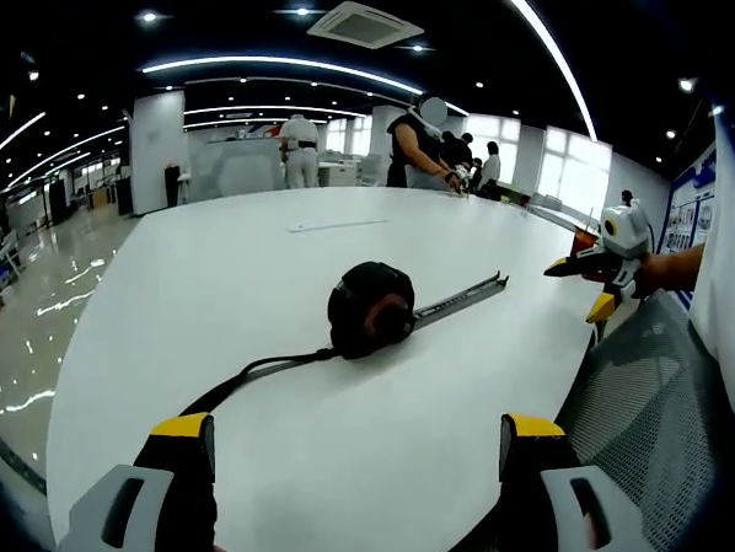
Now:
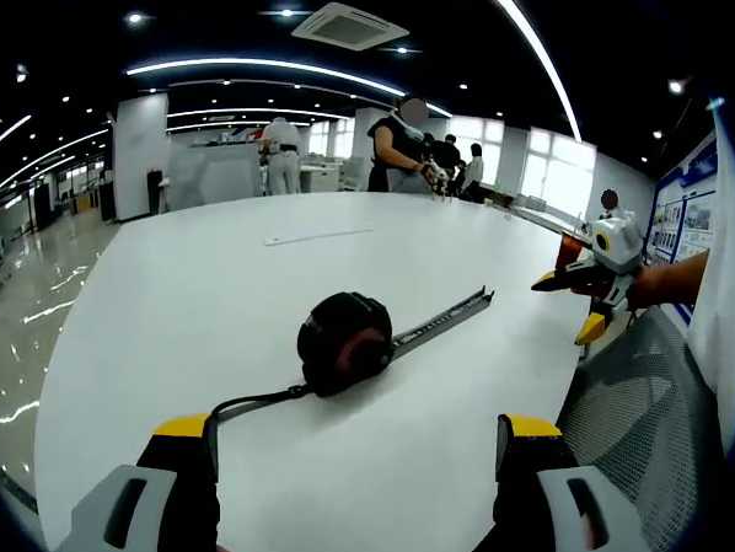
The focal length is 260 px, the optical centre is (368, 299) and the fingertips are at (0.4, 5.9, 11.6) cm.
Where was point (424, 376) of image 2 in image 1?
[442, 347]
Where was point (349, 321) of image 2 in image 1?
[376, 287]
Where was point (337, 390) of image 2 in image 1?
[362, 354]
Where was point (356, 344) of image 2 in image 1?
[381, 308]
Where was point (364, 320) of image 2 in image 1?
[390, 286]
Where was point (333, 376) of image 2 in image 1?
[360, 339]
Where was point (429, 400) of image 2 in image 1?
[447, 367]
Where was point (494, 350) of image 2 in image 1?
[508, 330]
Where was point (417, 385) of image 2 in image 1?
[436, 354]
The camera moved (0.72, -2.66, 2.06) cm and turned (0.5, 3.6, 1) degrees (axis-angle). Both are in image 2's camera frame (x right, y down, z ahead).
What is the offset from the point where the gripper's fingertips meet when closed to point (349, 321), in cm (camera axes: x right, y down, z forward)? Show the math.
In image 1: (376, 287)
Lens distortion: small
With the camera's turn undone = (376, 287) rotated by (-0.5, -3.6, -1) degrees = (359, 289)
Disparity in y = 289 − 321 = -32 px
Pixels from centre = 289 − 299 = -10 px
Depth = (focal length × move down − pixels from centre × move ahead) ÷ disparity = (260 × (-2.66) − (-10) × 2.06) ÷ (-32) = (-691.6 − (-20.6)) ÷ (-32) = -671 ÷ (-32) = 21.0 cm
Right of the camera = (x − centre x) × depth ÷ focal length = (349 − 368) × 21.0 ÷ 260 = -1.5 cm
Down from the camera = (y − centre y) × depth ÷ focal length = (321 − 299) × 21.0 ÷ 260 = 1.8 cm
Offset = (right, down, depth) − fingertips = (-1.5, 1.8, 21.0) − (0.4, 5.9, 11.6) = (-1.9, -4.1, 9.4) cm
Would closing now pinch that exact spot? no
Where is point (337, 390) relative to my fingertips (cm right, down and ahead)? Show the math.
In image 1: (362, 354)
Lens distortion: too large to triangulate
Depth by eye ≈ 22.4 cm
Right of the camera ≈ -2.8 cm
Down from the camera ≈ 8.2 cm
Offset = (right, down, depth) − fingertips = (-2.8, 8.2, 22.4) − (0.4, 5.9, 11.6) = (-3.2, 2.3, 10.8) cm
Would closing now pinch that exact spot? no
